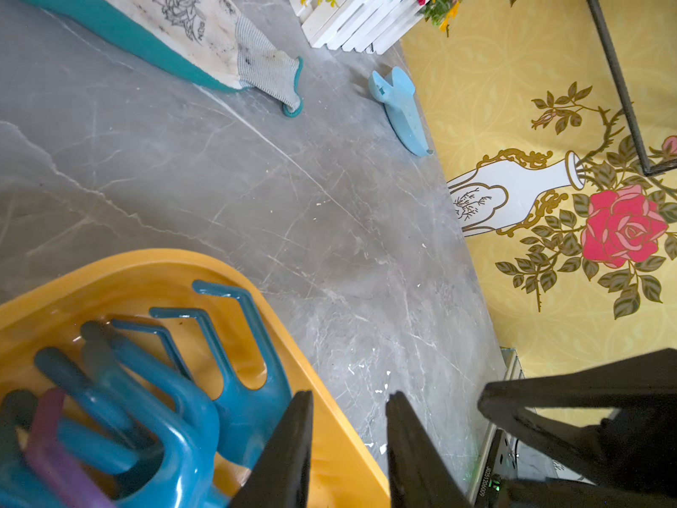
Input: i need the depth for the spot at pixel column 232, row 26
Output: ~242 mm
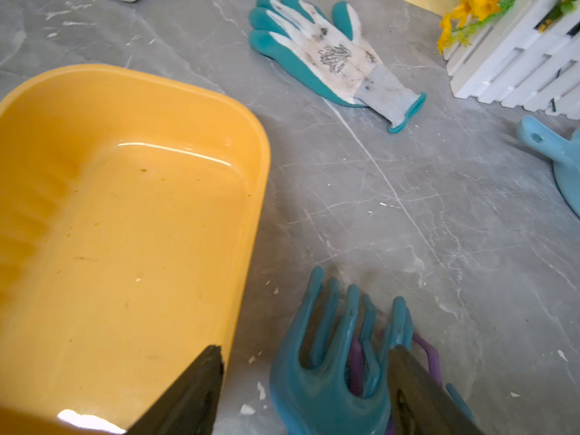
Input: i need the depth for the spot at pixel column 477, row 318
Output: ~217 mm
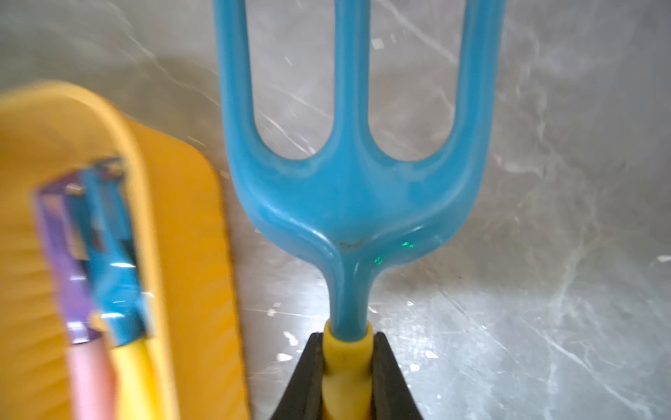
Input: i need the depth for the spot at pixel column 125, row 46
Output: ~181 mm
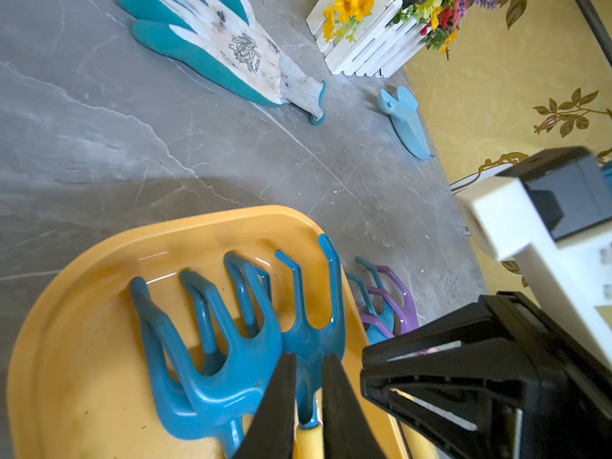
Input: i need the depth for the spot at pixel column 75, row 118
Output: ~170 mm
